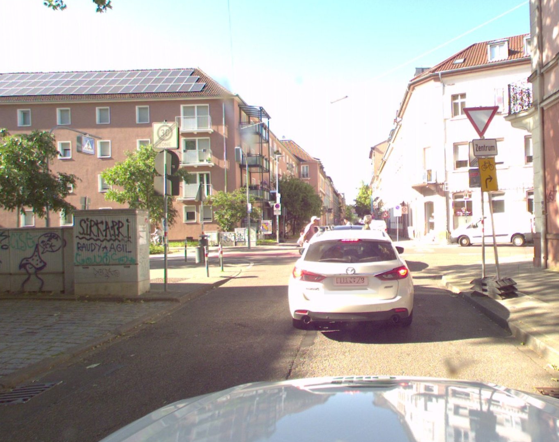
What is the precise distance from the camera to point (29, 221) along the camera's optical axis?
3840 centimetres

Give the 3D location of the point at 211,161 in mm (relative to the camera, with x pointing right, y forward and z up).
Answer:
(-5231, 34826, 4847)

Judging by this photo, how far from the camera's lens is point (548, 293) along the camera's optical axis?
6.41 m

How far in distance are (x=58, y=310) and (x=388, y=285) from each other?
21.0 ft

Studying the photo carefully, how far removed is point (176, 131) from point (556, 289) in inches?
337

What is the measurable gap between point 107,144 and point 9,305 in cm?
3038

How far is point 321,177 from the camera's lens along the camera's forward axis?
255 feet

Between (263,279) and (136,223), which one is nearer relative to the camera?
(136,223)

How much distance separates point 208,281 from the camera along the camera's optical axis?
1107 centimetres

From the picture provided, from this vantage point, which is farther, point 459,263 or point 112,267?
point 459,263

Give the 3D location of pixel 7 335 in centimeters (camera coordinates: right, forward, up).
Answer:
(-385, 672, -165)

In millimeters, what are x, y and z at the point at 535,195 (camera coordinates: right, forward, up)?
(6958, 9713, 688)

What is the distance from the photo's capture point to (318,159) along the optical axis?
7419cm

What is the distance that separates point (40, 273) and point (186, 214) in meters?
26.0

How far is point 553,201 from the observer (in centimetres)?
885

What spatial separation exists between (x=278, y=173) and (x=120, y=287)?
145ft

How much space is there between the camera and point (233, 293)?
9.58 m

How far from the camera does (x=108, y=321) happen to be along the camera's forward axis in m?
7.43

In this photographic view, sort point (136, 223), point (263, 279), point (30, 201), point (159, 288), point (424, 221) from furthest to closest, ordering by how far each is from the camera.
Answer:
point (424, 221) > point (30, 201) > point (263, 279) > point (159, 288) > point (136, 223)

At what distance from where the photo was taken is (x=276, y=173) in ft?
170

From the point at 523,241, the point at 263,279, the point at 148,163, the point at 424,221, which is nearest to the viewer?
the point at 263,279

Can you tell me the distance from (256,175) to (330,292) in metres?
36.2

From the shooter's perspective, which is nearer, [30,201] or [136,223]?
[136,223]
